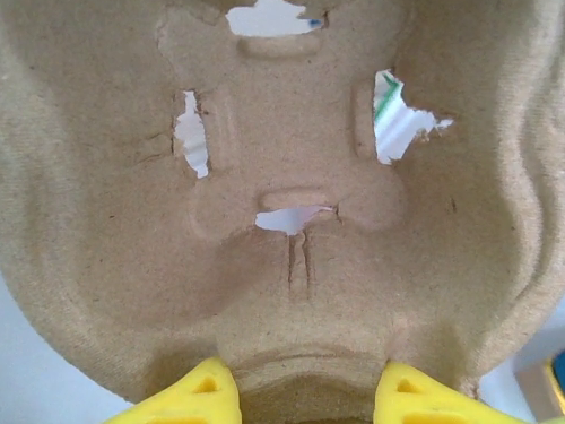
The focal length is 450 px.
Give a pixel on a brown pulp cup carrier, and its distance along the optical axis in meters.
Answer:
(292, 126), 0.112 meters

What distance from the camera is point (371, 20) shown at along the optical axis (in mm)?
100

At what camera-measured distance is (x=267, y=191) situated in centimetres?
11.6

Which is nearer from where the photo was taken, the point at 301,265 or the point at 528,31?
the point at 528,31

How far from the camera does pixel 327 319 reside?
92 millimetres

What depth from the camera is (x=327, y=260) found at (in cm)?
10.4

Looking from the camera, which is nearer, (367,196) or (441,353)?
(441,353)

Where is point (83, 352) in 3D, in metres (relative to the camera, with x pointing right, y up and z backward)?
(-0.038, -0.026, -0.084)

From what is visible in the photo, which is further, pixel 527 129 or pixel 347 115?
pixel 347 115

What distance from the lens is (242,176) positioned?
0.379 ft

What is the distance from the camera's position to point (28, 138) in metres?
0.075

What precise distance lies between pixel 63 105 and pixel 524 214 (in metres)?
0.083

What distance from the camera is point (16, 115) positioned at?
0.241 ft

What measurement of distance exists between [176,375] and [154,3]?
0.078 meters

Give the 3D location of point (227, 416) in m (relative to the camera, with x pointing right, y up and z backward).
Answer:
(-0.009, -0.032, -0.070)

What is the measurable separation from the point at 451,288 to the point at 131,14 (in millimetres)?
86

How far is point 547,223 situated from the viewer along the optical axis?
0.249 ft

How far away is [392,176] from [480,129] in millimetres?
34
